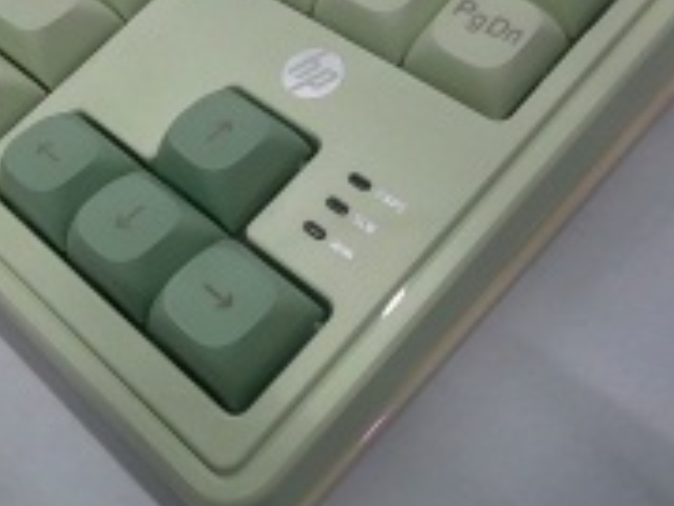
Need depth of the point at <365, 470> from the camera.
That's 125 mm.

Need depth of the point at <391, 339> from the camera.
That's 111 mm.

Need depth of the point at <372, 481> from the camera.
That's 124 mm.

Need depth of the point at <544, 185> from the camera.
That's 122 mm.

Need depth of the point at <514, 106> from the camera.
That's 122 mm.

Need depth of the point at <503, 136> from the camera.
That's 120 mm.

